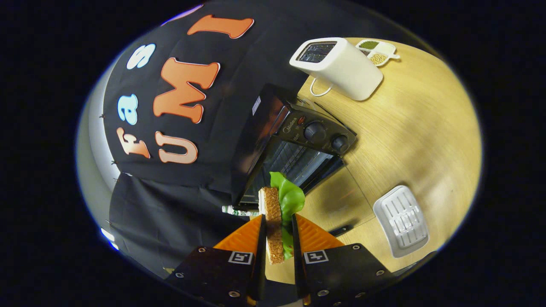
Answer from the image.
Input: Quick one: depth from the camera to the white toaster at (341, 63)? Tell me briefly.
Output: About 171 millimetres from the camera.
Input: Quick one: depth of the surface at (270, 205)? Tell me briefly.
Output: Roughly 137 millimetres from the viewpoint.
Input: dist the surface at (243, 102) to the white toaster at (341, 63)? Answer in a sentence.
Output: That's roughly 518 millimetres.
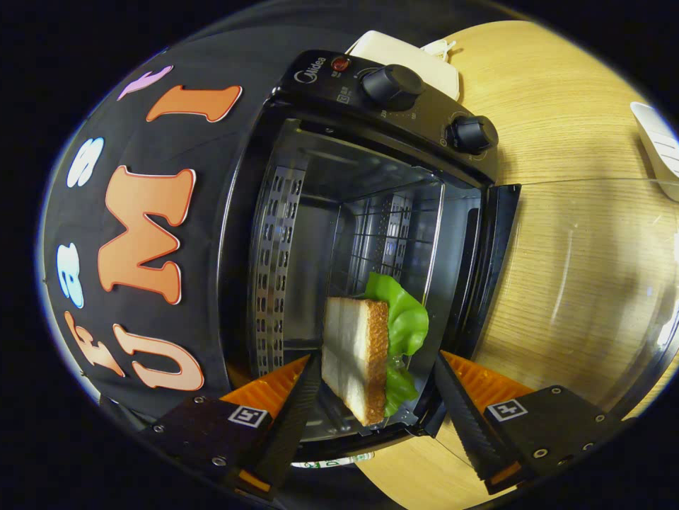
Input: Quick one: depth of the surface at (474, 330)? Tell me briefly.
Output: About 145 millimetres from the camera.
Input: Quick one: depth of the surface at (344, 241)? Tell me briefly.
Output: Roughly 308 millimetres from the viewpoint.
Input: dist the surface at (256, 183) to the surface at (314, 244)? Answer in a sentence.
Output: That's roughly 229 millimetres.
